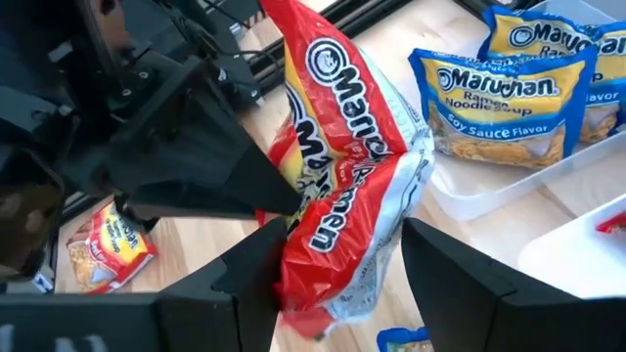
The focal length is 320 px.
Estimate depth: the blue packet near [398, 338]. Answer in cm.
26.9 cm

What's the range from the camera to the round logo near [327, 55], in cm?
10.8 cm

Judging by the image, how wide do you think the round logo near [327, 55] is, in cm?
1.4 cm

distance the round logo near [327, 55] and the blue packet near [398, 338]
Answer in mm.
250 mm

